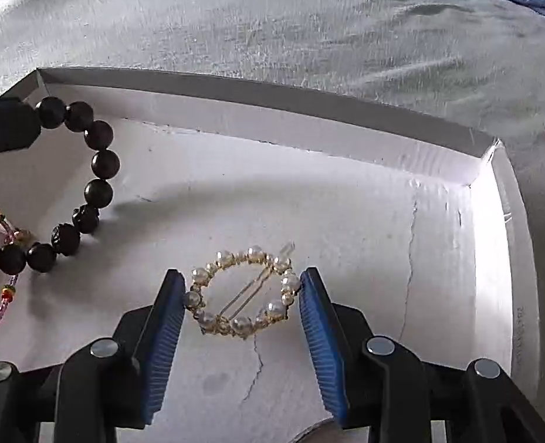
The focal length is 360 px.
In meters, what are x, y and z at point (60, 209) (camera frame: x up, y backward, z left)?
(0.005, -0.167, 0.111)

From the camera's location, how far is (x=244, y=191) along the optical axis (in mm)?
173

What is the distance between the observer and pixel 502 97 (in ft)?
0.792

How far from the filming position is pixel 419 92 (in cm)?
23.9

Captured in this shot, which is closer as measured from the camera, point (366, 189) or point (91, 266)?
point (91, 266)

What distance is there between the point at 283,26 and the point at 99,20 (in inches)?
8.44

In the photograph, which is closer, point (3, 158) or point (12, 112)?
point (12, 112)

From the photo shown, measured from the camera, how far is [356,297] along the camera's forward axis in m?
0.140

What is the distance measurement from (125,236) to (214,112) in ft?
0.267

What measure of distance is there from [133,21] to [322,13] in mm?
199

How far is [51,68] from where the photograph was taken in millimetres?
194

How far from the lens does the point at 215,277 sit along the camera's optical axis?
0.463 feet

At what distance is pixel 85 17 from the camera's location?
0.339m

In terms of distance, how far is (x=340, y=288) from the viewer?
0.467ft

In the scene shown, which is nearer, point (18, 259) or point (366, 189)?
point (18, 259)

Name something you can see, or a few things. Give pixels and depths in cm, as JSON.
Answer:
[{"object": "round pearl hair clip", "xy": [244, 298], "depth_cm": 13.6}, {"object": "white tray", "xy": [496, 230], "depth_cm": 13.5}]

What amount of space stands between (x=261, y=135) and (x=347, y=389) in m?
0.145

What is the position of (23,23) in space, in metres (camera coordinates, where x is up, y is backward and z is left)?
(0.261, -0.341, 0.329)
